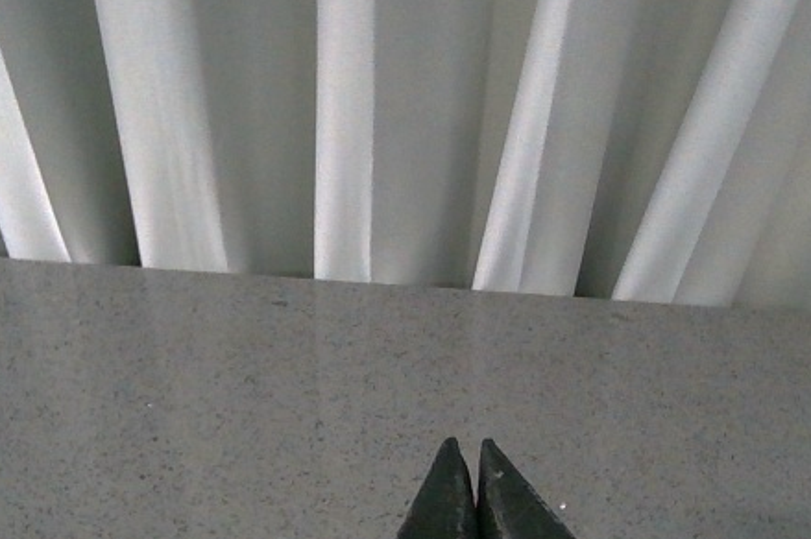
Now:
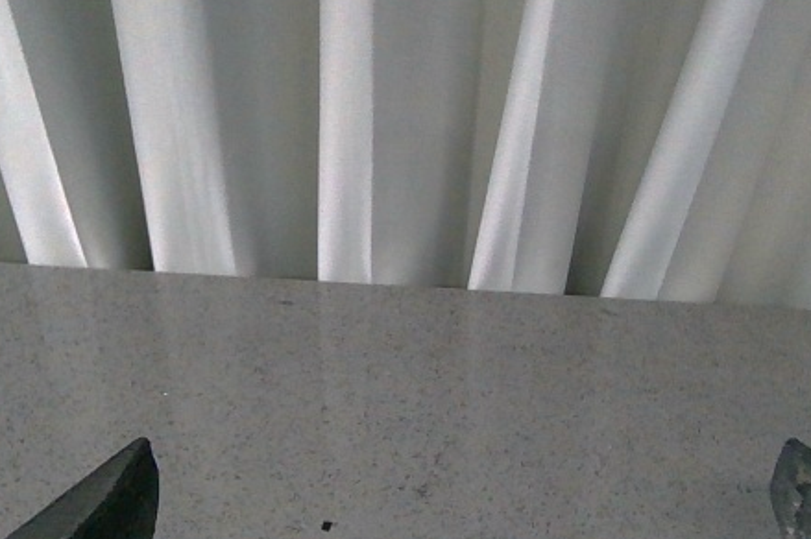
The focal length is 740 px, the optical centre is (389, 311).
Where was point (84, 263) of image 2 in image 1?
[66, 257]
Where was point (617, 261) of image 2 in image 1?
[631, 261]
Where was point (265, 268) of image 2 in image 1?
[258, 265]
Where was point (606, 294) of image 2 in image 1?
[618, 296]
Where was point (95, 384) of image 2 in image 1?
[75, 395]
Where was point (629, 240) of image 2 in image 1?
[644, 241]
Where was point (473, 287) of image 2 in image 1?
[478, 287]
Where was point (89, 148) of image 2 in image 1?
[71, 137]
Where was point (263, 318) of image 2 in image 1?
[255, 321]
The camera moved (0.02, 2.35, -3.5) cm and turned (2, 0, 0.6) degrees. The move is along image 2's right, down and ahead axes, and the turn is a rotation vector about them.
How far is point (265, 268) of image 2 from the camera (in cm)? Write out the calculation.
Same point in image 1: (258, 265)
Lens distortion: small
Without the rotation = (258, 265) rotated by (-2, 0, -0.6) degrees = (258, 292)
Shift in y = 292 - 268 = 24 px
Pixels from centre = 292 - 311 = -19 px
Depth = (focal length * move down - pixels from centre * move ahead) / shift = (740 * 2.35 - (-19) * (-3.5)) / 24 = (1739 - 66.5) / 24 = 1672.5 / 24 = 69.7 cm
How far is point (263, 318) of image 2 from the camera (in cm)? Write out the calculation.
Same point in image 1: (255, 321)
Lens distortion: small
Without the rotation = (255, 321) rotated by (-2, 0, -0.6) degrees = (255, 348)
Shift in y = 348 - 318 = 30 px
Pixels from centre = 348 - 311 = 37 px
Depth = (focal length * move down - pixels from centre * move ahead) / shift = (740 * 2.35 - 37 * (-3.5)) / 30 = (1739 - (-129.5)) / 30 = 1868.5 / 30 = 62.3 cm
